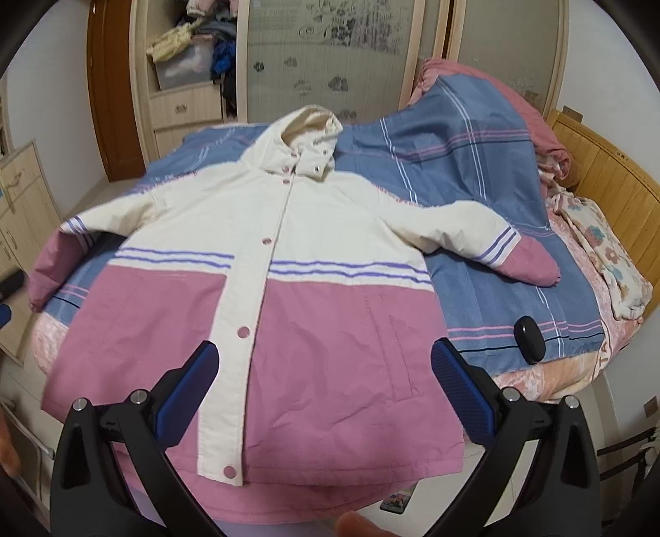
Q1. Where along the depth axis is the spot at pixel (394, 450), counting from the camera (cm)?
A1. 20.0 cm

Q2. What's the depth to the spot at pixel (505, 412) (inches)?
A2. 2.2 in

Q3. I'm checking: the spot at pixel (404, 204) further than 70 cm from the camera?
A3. no

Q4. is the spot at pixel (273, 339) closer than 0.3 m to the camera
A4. yes

